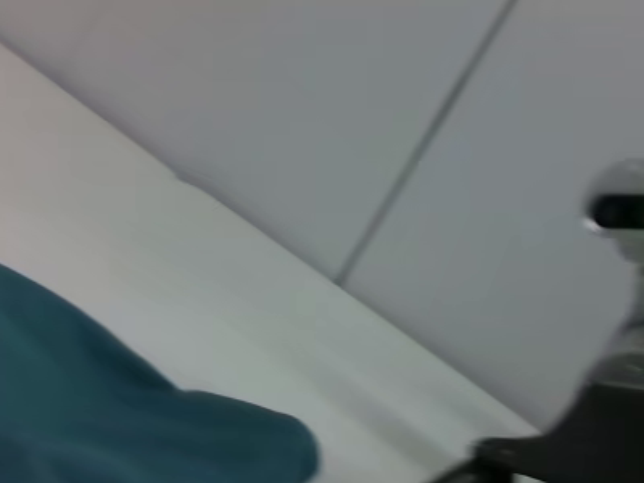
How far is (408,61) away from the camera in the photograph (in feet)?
3.052

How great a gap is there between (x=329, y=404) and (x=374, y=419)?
4.2 centimetres

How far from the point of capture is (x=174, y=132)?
1.023 meters

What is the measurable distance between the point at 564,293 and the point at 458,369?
0.393 ft

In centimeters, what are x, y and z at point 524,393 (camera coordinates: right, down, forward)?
(18.6, 14.0, 90.1)

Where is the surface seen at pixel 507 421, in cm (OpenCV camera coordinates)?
(16.2, 15.7, 85.2)

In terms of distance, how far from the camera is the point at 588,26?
2.859 ft

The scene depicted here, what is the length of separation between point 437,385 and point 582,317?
155mm

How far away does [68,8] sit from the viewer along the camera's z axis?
41.97 inches

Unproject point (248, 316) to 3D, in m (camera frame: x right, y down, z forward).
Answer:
(-0.054, 0.055, 0.715)

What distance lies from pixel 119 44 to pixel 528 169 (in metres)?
0.450

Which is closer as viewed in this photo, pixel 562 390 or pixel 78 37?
pixel 562 390

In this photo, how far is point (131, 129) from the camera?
3.405 ft

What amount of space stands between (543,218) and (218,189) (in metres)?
0.326

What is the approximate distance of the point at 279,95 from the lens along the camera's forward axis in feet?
3.214

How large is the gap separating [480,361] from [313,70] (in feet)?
1.063

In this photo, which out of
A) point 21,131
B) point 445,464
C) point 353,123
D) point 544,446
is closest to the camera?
point 544,446

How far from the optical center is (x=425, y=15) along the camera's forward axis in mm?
924

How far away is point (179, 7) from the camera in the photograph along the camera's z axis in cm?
101.9

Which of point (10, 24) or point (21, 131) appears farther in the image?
point (10, 24)

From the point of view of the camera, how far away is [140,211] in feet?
2.634

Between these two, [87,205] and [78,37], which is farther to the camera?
[78,37]

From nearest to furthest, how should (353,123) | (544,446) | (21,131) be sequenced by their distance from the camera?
1. (544,446)
2. (21,131)
3. (353,123)
